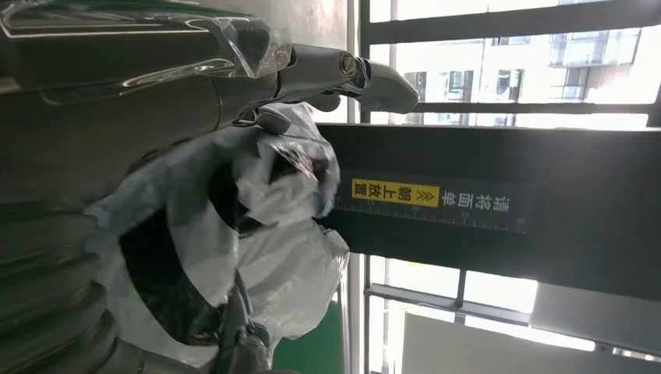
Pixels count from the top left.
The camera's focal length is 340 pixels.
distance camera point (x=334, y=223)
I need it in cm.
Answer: About 40.7 centimeters
